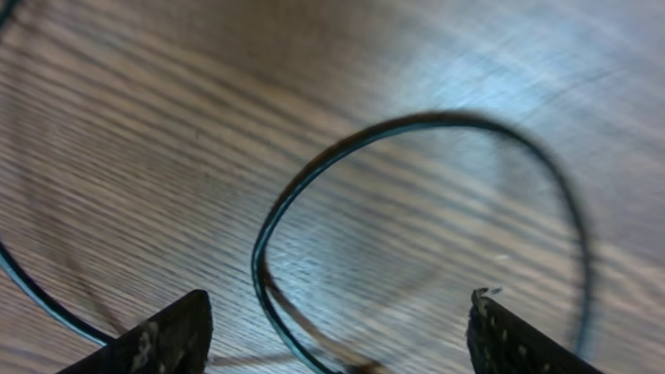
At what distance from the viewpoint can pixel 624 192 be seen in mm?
133

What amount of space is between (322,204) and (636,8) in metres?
0.126

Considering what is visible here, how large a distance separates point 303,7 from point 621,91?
0.114 m

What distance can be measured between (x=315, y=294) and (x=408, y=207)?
55 mm

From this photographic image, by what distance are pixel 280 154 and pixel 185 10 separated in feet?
0.196

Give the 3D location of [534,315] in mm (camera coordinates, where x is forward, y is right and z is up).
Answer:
(153, 86, -55)

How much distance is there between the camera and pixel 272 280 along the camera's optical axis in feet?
0.521

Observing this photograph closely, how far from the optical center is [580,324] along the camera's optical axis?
0.500 ft

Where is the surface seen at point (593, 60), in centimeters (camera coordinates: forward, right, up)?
(12.1, 8.9, 4.3)

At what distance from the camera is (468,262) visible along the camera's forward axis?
0.486 ft

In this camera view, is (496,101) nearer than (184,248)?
Yes

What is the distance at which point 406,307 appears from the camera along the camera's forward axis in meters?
0.157

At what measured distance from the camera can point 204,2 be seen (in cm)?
12.7

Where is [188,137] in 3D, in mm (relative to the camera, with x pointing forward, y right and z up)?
(143, -55, 19)

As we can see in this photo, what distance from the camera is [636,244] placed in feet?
0.457

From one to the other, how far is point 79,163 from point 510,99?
6.59 inches

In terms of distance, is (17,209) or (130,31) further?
(17,209)

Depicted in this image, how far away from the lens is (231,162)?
0.472 ft

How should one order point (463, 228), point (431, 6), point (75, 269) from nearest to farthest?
point (431, 6) < point (463, 228) < point (75, 269)

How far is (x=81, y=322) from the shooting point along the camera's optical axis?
6.91 inches

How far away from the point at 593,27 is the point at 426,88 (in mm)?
57

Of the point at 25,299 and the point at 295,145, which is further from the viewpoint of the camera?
the point at 25,299

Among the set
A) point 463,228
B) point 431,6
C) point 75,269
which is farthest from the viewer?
point 75,269
